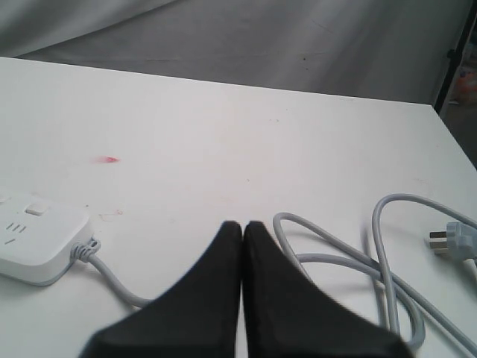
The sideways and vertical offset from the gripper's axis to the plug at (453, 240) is 8 inches to the right and 5 inches down.
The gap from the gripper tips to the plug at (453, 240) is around 12 inches.
